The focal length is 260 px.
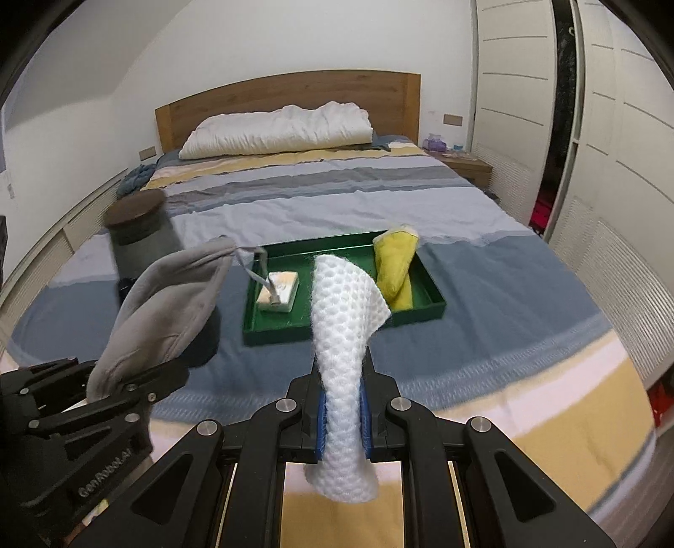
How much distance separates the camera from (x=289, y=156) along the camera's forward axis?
47.89 inches

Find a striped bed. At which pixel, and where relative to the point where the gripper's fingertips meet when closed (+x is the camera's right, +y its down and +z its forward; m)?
(485, 304), offset (0.273, 0.006, 0.326)

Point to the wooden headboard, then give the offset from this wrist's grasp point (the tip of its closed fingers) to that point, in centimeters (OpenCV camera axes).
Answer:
(291, 91), offset (-32.0, -124.3, 122.1)

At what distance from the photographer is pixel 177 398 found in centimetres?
30.7

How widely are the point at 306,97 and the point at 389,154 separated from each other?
2.296 feet

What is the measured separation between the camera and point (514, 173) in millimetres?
1358

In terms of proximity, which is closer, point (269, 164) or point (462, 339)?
point (462, 339)

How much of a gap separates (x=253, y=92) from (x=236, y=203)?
1088 millimetres

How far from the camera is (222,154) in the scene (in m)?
1.199

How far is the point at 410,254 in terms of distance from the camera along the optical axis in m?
0.477

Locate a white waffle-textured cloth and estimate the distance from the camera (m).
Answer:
(343,337), 0.108 m

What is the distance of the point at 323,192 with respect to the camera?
863 millimetres

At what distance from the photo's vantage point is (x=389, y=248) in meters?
0.493

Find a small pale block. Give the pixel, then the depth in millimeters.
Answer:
(280, 291), 447 millimeters

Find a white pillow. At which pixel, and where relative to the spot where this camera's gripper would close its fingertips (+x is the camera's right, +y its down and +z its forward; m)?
(278, 129), offset (-0.326, -0.824, 1.057)

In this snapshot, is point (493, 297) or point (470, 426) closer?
point (470, 426)

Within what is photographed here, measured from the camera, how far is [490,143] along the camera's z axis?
1.503 meters

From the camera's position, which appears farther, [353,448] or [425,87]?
[425,87]

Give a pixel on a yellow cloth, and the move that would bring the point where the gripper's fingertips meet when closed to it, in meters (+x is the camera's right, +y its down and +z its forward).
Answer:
(394, 270), offset (0.089, -0.056, 0.318)

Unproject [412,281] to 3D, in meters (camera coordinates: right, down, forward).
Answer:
(0.133, -0.001, 0.488)

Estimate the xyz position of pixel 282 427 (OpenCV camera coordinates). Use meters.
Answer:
(-0.018, 0.044, 0.070)

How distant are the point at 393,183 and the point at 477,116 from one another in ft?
4.418

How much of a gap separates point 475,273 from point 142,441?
594 mm
